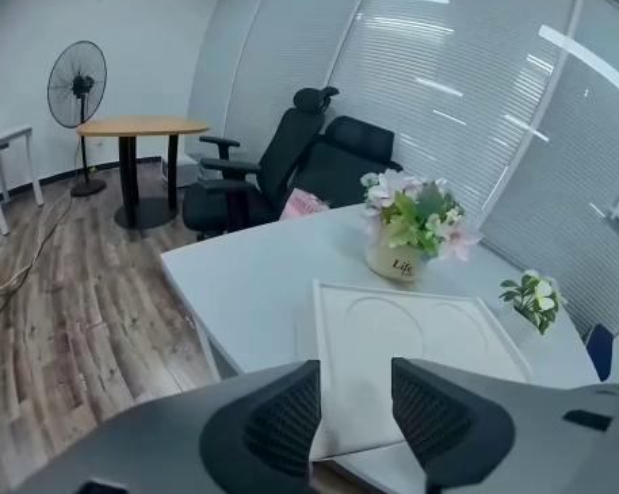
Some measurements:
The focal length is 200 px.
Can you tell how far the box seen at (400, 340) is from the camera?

6.3 inches

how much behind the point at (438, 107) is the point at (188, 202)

10.9 inches

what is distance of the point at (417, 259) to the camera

12.8 inches

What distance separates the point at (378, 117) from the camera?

36.4 inches

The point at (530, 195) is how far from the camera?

22.1 inches

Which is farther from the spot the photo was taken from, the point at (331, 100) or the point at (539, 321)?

The point at (331, 100)

